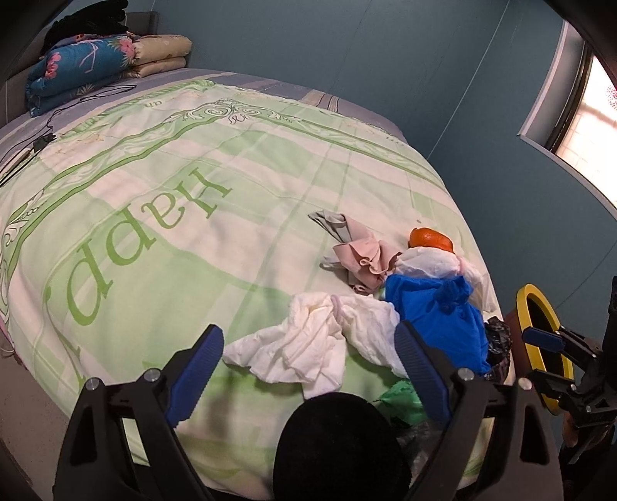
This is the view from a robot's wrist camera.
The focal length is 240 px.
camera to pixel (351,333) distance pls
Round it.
That's 6 inches.
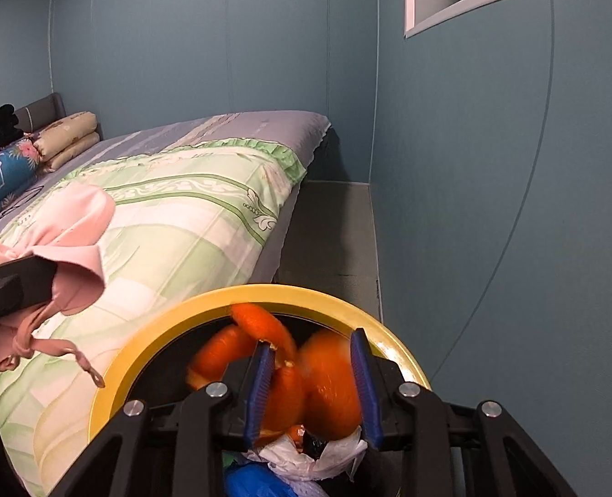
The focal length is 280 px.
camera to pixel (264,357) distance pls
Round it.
That's 4 inches.
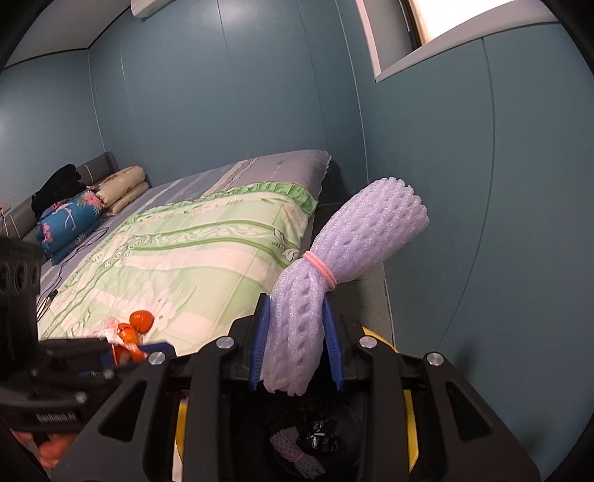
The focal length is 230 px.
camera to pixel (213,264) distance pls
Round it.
That's 18 inches.
